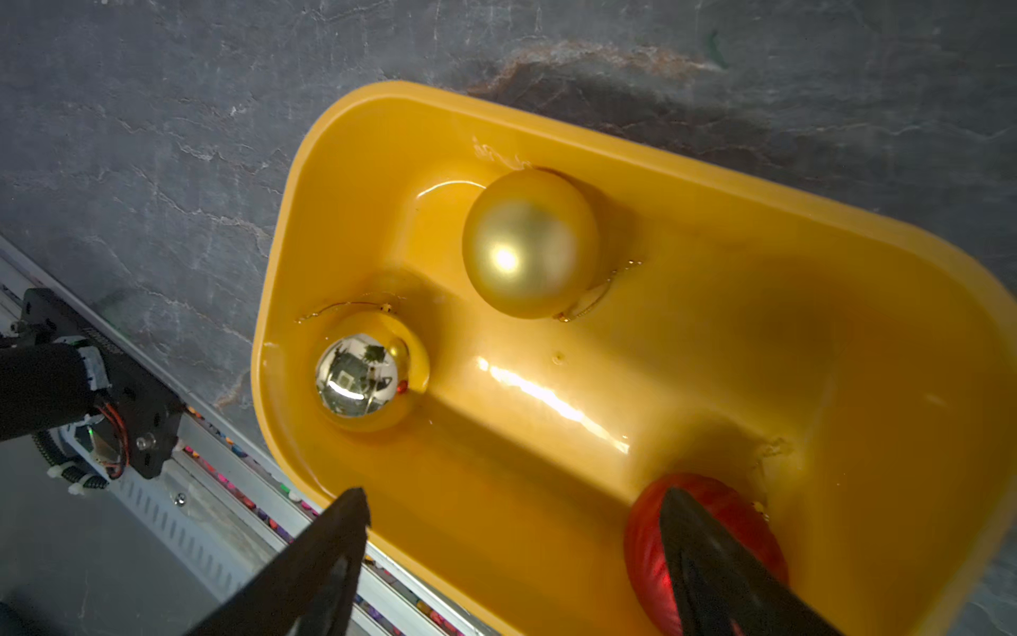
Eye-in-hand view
**Question:** Does a 30 mm opening suffice to grasp the matte gold ornament at [531, 243] across its width?
A) No
B) Yes
**Answer:** A

**Question:** closer to camera: the yellow tray or the matte gold ornament at [531, 243]?
A) the yellow tray
B) the matte gold ornament
**Answer:** B

**Question:** Which has more distance from the camera: the ribbed red ornament at [647, 542] or the shiny gold ornament at [363, 374]?
A) the shiny gold ornament
B) the ribbed red ornament
**Answer:** A

**Question:** Set the gripper width for the shiny gold ornament at [363, 374]: how wide is it?
A) 50 mm
B) 104 mm
**Answer:** A

**Question:** How far are the ribbed red ornament at [647, 542] and the yellow tray at [715, 358] from each other?
A) 79 mm
B) 55 mm
**Answer:** A

**Question:** Judging from the image, how far is the matte gold ornament at [531, 243] from the shiny gold ornament at [363, 374]?
A) 46 mm
B) 100 mm
C) 21 mm
**Answer:** B

